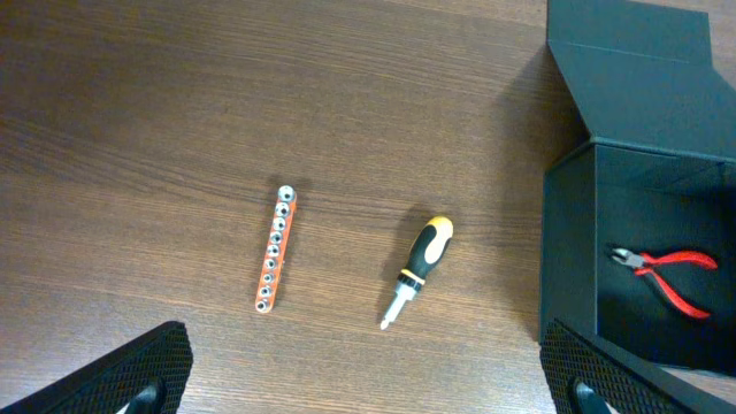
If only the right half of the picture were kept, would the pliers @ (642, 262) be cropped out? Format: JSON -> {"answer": "no"}
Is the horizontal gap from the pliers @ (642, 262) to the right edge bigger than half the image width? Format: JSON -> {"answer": "no"}
